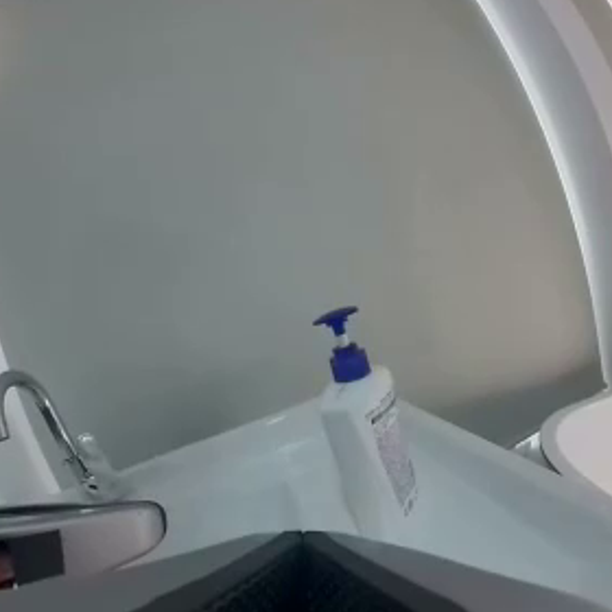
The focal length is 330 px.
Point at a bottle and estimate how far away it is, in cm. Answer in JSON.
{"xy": [359, 409], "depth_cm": 22.9}
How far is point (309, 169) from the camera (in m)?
0.647
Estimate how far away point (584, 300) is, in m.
0.811
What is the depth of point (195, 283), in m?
0.637
